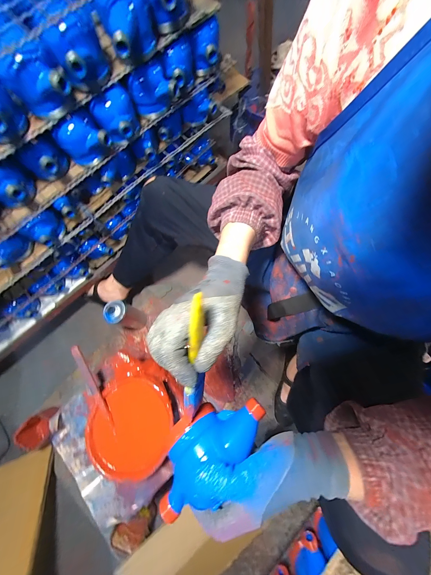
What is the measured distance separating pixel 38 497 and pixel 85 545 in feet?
0.665

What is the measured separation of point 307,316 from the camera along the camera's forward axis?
354 millimetres

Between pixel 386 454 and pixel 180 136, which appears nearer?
pixel 386 454

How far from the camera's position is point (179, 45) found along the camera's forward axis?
408mm

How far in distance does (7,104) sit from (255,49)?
2.235ft

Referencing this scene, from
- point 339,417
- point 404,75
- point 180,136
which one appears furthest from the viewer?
point 180,136

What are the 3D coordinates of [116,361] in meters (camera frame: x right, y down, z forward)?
(-0.248, 0.186, 0.510)

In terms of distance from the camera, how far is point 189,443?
0.233 m

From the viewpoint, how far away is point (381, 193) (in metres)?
0.142

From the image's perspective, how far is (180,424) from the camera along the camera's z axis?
24.7 cm

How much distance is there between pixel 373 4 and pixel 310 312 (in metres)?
0.323

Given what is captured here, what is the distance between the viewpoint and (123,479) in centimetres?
39.0

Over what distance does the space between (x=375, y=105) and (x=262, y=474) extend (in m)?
0.327

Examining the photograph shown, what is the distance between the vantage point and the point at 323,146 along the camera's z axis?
0.211 meters

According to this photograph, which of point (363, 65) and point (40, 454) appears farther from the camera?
point (40, 454)

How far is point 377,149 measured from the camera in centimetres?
14.6

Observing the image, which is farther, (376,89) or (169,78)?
(169,78)

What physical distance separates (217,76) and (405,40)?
0.518 meters

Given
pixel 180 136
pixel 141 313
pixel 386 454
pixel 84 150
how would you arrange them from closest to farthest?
pixel 386 454
pixel 84 150
pixel 180 136
pixel 141 313

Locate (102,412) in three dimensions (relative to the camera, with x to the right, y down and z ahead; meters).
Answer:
(-0.237, 0.261, 0.426)

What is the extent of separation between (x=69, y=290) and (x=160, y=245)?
371mm

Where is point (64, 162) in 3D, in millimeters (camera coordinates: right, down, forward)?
(-316, -260, 425)

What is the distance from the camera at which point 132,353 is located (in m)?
0.676
